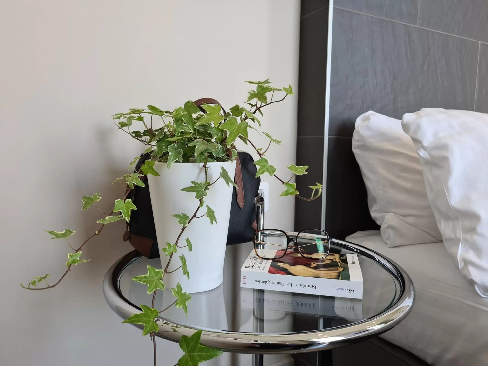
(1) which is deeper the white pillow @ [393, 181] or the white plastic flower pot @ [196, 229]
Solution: white pillow
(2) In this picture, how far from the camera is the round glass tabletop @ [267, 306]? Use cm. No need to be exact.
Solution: 76
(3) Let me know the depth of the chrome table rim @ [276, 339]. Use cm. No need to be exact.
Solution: 65
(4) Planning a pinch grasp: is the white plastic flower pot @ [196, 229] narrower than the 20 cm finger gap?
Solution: yes
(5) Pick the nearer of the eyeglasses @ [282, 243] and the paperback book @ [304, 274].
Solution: paperback book
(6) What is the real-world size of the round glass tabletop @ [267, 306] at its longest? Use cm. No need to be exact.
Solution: 44
